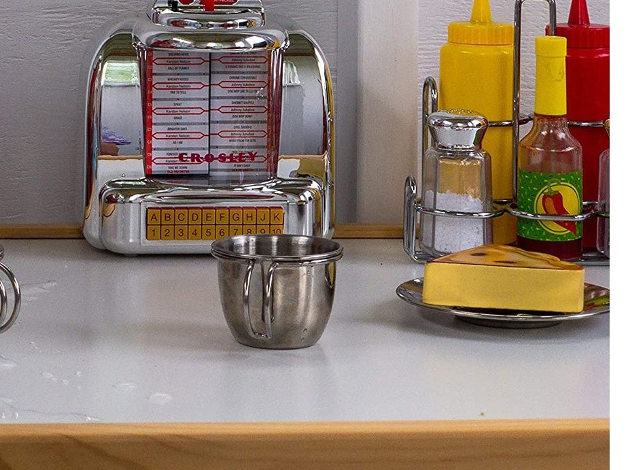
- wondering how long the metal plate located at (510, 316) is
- Approximately 120 millimeters.
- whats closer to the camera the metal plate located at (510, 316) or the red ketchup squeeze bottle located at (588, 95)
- The metal plate.
